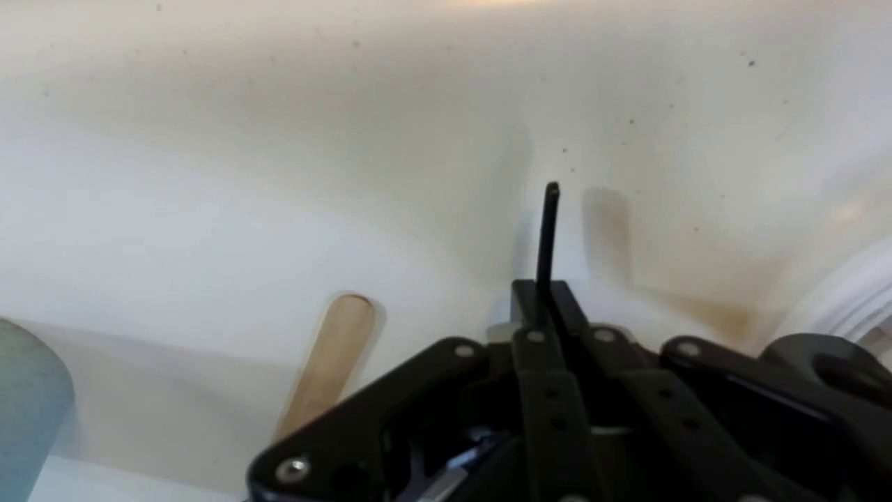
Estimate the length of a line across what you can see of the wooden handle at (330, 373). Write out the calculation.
True span ~ 1.5 cm
Opposite edges: (307, 364), (346, 380)
Apparent span = sqrt((346 - 307)**2 + (380 - 364)**2) = 42 px
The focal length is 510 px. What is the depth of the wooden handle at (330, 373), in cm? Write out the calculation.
Distance = focal length * true span / apparent span = 510 * 1.5 / 42 = 18.2 cm
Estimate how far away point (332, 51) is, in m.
0.131
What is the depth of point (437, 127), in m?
0.145
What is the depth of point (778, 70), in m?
0.152
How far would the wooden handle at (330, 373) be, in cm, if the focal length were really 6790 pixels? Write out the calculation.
Distance = focal length * true span / apparent span = 6790 * 1.5 / 42 = 242.5 cm
